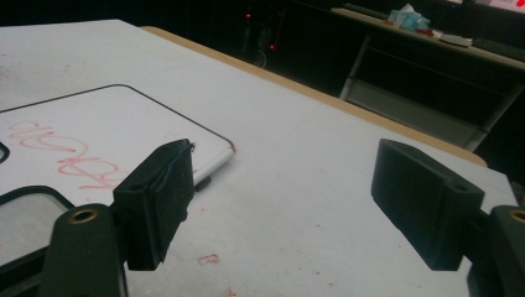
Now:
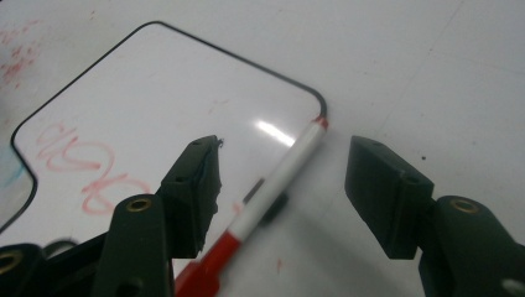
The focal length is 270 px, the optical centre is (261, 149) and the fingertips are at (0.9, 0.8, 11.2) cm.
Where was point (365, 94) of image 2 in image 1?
[254, 146]
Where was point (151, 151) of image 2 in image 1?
[121, 149]
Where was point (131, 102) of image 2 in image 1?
[104, 122]
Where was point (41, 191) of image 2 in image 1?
[14, 157]
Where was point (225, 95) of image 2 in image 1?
[175, 132]
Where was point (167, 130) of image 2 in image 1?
[134, 141]
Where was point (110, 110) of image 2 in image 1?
[85, 123]
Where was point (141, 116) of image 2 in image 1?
[112, 131]
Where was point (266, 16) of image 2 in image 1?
[203, 103]
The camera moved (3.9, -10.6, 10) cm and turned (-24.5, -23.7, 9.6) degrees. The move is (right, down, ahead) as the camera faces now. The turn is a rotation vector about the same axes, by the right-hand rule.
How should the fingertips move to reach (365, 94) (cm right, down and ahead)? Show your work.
Match in image 1: (254, 146)
Lens distortion: small
With the camera's turn undone = (254, 146) rotated by (24.5, 23.7, -9.6) degrees = (367, 6)
Disparity in y = 6 − 94 = -88 px
Pixels from centre = 6 − 149 = -143 px
Depth = (focal length × move down − pixels from centre × move ahead) ÷ disparity = (270 × (-10.6) − (-143) × 10) ÷ (-88) = (-2862 − (-1430)) ÷ (-88) = -1432 ÷ (-88) = 16.3 cm
Right of the camera = (x − centre x) × depth ÷ focal length = (365 − 261) × 16.3 ÷ 270 = 6.3 cm
Down from the camera = (y − centre y) × depth ÷ focal length = (94 − 149) × 16.3 ÷ 270 = -3.3 cm
From the fingertips = (right, down, depth) − fingertips = (6.3, -3.3, 16.3) − (0.9, 0.8, 11.2) = (5.4, -4.1, 5.1) cm
Would closing now pinch that exact spot? no
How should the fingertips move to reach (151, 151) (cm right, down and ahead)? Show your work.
Match in image 1: (121, 149)
Lens distortion: small
With the camera's turn undone = (121, 149) rotated by (24.5, 23.7, -9.6) degrees = (231, 47)
Disparity in y = 47 − 151 = -104 px
Pixels from centre = 47 − 149 = -102 px
Depth = (focal length × move down − pixels from centre × move ahead) ÷ disparity = (270 × (-10.6) − (-102) × 10) ÷ (-104) = (-2862 − (-1020)) ÷ (-104) = -1842 ÷ (-104) = 17.7 cm
Right of the camera = (x − centre x) × depth ÷ focal length = (151 − 261) × 17.7 ÷ 270 = -7.2 cm
Down from the camera = (y − centre y) × depth ÷ focal length = (151 − 149) × 17.7 ÷ 270 = 0.1 cm
From the fingertips = (right, down, depth) − fingertips = (-7.2, 0.1, 17.7) − (0.9, 0.8, 11.2) = (-8.1, -0.7, 6.5) cm
Would closing now pinch that exact spot? no
